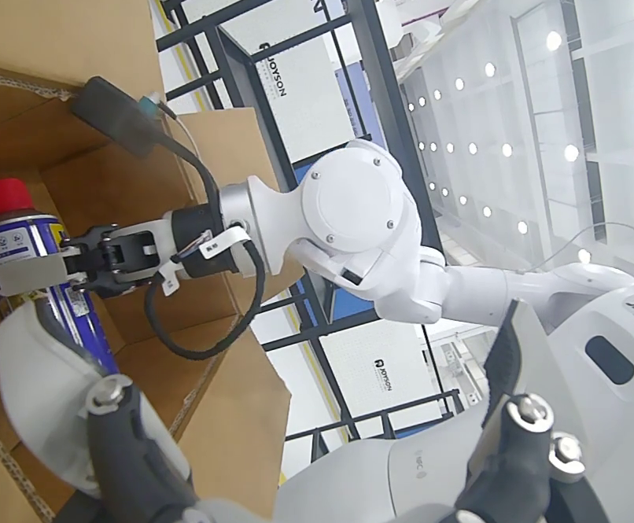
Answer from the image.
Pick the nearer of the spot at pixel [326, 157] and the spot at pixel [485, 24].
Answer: the spot at pixel [326, 157]
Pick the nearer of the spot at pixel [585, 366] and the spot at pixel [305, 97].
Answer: the spot at pixel [585, 366]
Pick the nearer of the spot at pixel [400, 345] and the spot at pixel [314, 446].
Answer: the spot at pixel [314, 446]
